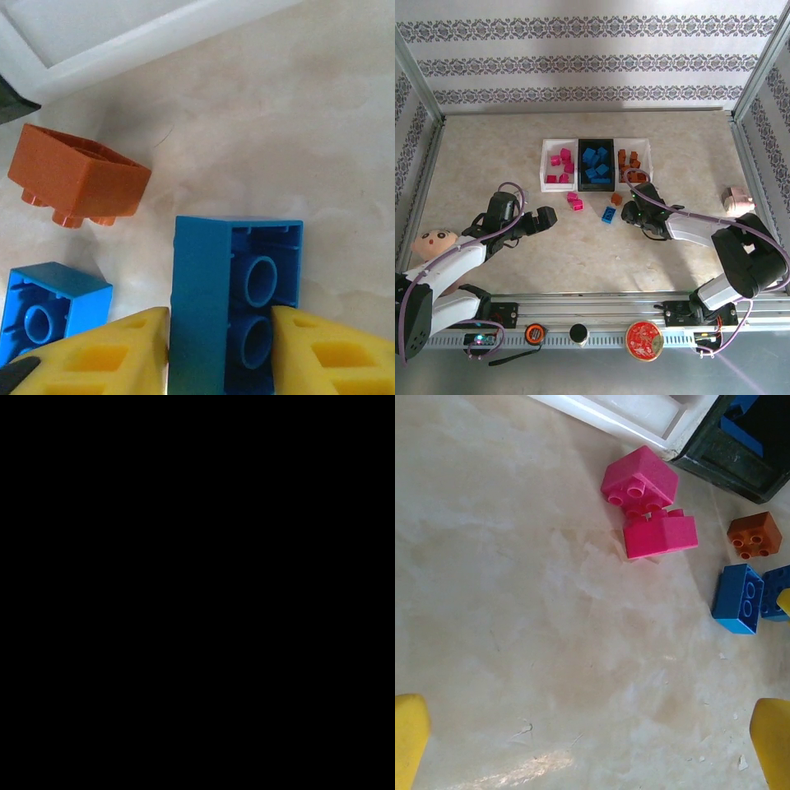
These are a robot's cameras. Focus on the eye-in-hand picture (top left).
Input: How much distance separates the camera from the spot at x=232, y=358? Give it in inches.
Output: It's roughly 3.0 in from the lens.
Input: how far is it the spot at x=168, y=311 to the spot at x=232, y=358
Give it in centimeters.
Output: About 2.1 cm apart.
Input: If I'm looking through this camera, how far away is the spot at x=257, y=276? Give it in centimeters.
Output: Its depth is about 8.6 cm.
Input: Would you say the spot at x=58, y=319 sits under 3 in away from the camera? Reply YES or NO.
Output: NO.
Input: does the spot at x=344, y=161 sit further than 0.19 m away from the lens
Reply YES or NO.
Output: NO.
